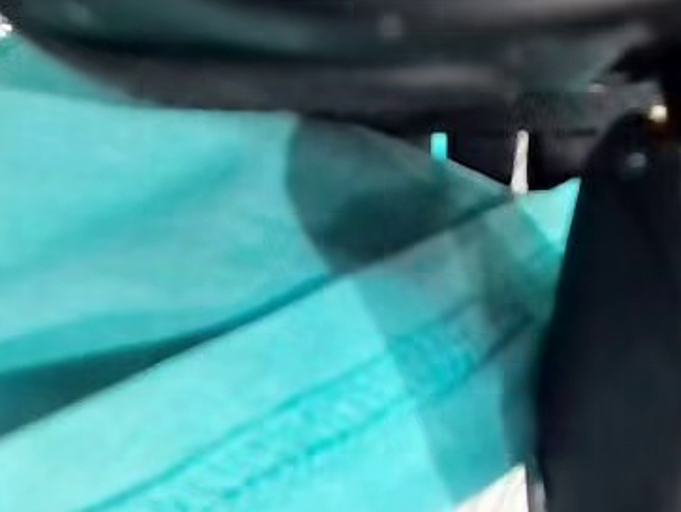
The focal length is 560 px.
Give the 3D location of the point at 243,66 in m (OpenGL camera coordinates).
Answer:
(-0.011, 0.021, -0.063)

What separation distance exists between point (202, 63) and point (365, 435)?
5.2cm

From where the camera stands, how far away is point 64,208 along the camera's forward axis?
0.092 metres

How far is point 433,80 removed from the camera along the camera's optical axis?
60 mm

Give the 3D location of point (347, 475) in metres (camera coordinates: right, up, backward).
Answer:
(0.001, -0.029, -0.079)

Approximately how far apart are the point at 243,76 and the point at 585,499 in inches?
2.47

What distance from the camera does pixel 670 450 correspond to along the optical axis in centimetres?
5.0

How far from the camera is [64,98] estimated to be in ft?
0.320

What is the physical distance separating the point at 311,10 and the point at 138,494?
6.2 centimetres

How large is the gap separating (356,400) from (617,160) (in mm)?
47

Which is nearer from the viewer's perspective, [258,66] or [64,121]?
[258,66]

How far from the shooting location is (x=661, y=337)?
0.160 ft

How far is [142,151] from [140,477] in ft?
0.155

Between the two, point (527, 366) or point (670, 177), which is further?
point (527, 366)

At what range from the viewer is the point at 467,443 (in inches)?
3.15

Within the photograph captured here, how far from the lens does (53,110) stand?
0.097 meters

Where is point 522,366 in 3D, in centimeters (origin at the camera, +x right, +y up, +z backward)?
(2.6, -1.6, -8.0)

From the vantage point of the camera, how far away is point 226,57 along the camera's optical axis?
0.061m

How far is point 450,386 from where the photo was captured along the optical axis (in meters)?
0.080

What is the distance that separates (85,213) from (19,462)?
0.035 meters
